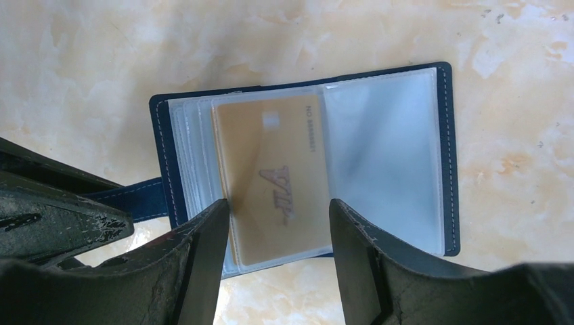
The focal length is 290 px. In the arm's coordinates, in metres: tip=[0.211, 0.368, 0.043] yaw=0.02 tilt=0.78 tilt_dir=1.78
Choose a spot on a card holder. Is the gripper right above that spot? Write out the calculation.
Card holder: at (285, 147)
Where the gripper would land: (281, 201)
Gap right in the picture ≈ 0.002 m
Gap up in the picture ≈ 0.028 m
Picture right, in the arm's axes = (cos(yaw), sin(yaw)) = (cos(0.02), sin(0.02)) = (1.000, 0.020)
Picture up, in the arm's axes = (-sin(yaw), cos(yaw)) = (-0.020, 1.000)
Move = gap right × picture right + gap up × picture up = 0.002 × (1.000, 0.020) + 0.028 × (-0.020, 1.000) = (0.001, 0.028) m
New position = tip + move = (0.211, 0.368) + (0.001, 0.028) = (0.212, 0.396) m
Distance to move = √(0.001² + 0.028²) = 0.028 m
Lined up (within 0.02 m)? 0.028 ≥ 0.02, so no
